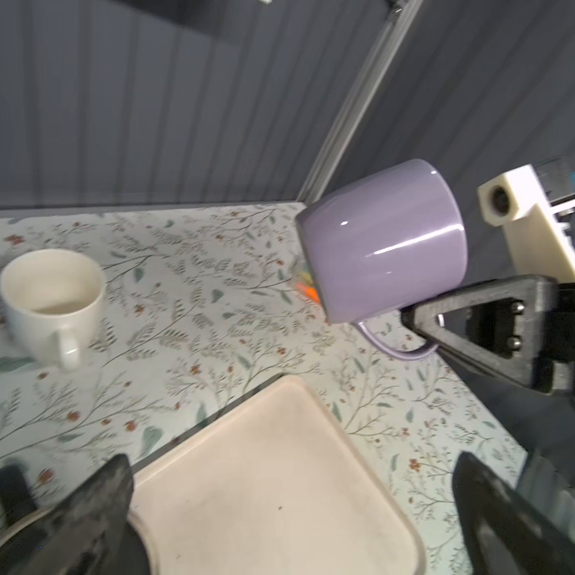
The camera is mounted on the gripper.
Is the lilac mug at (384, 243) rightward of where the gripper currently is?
yes
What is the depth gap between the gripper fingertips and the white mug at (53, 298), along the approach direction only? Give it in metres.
about 0.253 metres
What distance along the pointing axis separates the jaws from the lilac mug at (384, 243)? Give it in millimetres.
about 113 millimetres
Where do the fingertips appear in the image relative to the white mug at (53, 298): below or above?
below
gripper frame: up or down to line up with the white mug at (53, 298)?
down
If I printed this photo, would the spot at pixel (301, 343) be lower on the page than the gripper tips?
no
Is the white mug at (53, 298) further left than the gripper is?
yes
